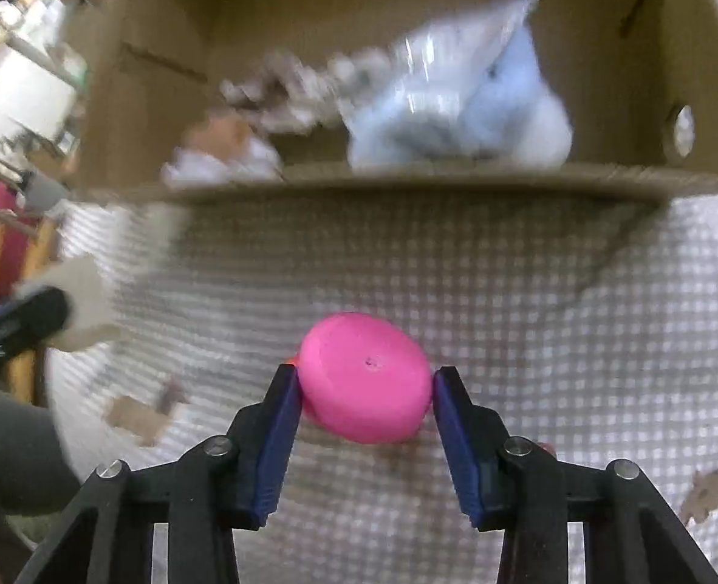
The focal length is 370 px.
Give me the depth of point column 641, row 446. Roughly is fine.
approx. 106 millimeters
How far is point column 326, row 462 from where the picture was taken? Roughly is fine.
approx. 155 millimeters
Determine the additional camera distance of point column 293, row 74 over point column 99, row 175. Roughly is fine.
approx. 35 millimeters
Depth to point column 384, row 194, please. Roughly is fine.
approx. 160 millimeters
Range to point column 567, row 1? Roughly is fine.
approx. 135 millimeters
